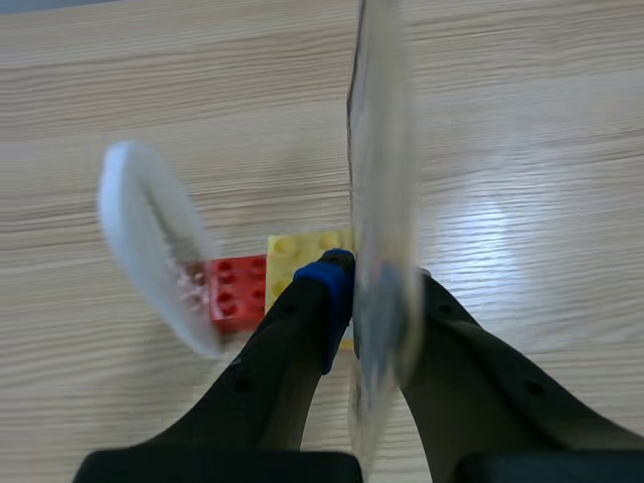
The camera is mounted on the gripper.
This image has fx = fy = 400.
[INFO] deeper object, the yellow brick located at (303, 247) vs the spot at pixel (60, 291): the spot at pixel (60, 291)
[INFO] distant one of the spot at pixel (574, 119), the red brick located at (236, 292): the spot at pixel (574, 119)
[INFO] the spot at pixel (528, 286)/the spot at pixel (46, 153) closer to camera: the spot at pixel (528, 286)
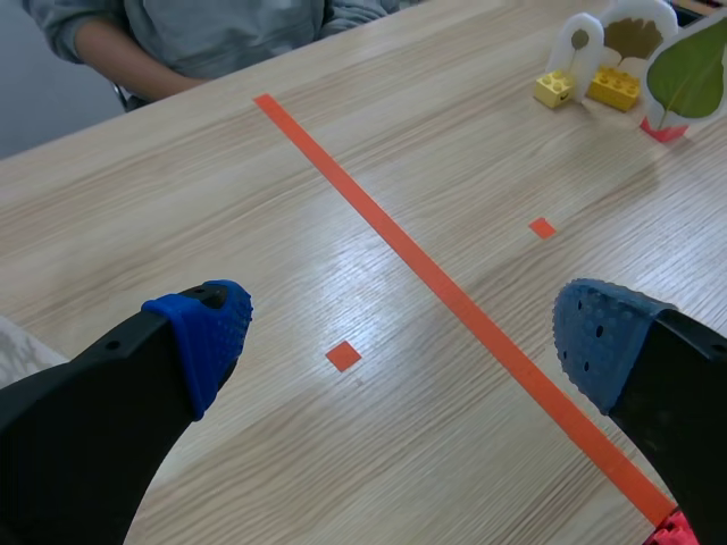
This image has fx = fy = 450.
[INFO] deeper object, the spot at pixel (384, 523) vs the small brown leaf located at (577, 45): the small brown leaf located at (577, 45)
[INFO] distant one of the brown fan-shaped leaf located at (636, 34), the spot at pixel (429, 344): the brown fan-shaped leaf located at (636, 34)
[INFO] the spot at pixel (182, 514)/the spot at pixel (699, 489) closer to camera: the spot at pixel (699, 489)
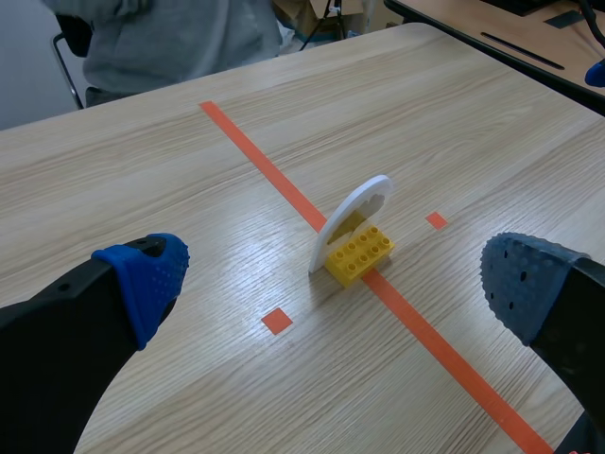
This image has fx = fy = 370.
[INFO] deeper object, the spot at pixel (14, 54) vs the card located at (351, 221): the spot at pixel (14, 54)
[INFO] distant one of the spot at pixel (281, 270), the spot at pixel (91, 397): the spot at pixel (281, 270)
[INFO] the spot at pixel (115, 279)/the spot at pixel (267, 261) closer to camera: the spot at pixel (115, 279)
